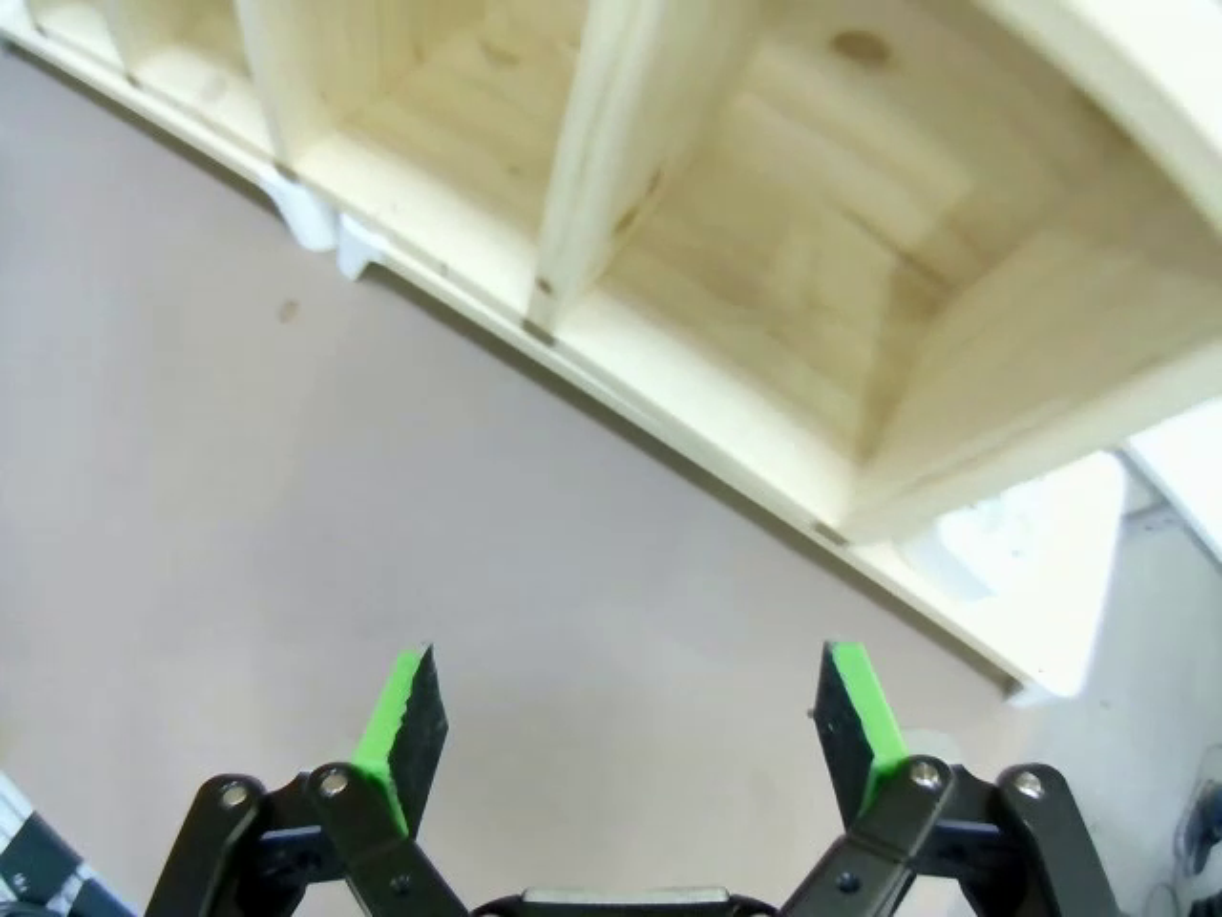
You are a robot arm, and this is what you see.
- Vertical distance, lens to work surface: 38.4 cm
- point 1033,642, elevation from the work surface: 4.5 cm
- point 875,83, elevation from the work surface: 17.5 cm
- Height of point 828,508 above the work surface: 6.8 cm
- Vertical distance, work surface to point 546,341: 6.3 cm
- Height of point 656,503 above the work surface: 0.0 cm
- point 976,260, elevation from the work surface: 11.6 cm
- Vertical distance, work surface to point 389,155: 7.1 cm
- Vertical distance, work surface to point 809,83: 15.1 cm
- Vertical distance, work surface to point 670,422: 6.0 cm
